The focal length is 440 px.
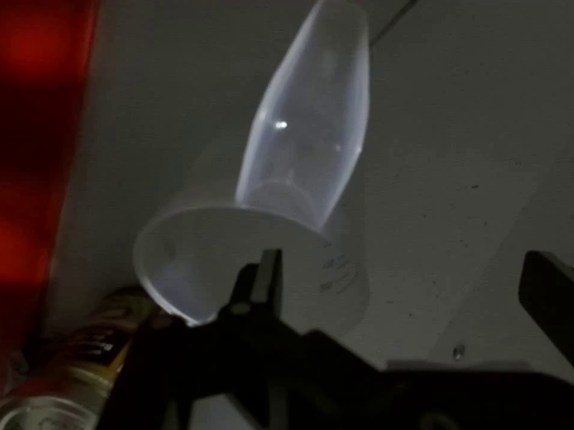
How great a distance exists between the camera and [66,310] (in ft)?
1.035

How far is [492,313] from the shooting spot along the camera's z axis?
0.801 feet

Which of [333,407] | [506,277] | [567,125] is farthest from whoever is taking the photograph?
[506,277]

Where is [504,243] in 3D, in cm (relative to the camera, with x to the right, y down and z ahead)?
(11.7, 1.6, 22.8)

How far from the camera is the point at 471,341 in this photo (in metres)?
0.253

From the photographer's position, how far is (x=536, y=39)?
0.190 meters

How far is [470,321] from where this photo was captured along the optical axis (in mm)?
248

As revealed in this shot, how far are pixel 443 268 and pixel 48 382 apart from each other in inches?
8.21

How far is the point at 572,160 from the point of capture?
0.206 metres

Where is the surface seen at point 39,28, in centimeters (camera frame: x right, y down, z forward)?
(-13.0, -9.9, 24.2)

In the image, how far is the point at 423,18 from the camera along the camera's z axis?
0.199 meters

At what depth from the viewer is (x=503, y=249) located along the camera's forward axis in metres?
0.229

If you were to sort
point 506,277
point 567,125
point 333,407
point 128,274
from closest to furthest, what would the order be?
point 333,407
point 567,125
point 506,277
point 128,274

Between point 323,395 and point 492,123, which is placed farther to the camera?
point 492,123

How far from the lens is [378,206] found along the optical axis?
23.5cm

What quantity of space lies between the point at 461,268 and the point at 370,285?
52 millimetres

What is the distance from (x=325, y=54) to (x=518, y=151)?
106mm

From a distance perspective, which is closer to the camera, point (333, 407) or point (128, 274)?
point (333, 407)

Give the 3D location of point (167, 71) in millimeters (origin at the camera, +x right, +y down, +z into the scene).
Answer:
(-65, -79, 246)

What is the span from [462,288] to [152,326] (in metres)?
0.190

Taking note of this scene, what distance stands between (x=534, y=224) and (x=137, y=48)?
233mm

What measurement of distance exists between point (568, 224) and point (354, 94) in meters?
0.130

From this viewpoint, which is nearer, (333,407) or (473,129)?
(333,407)
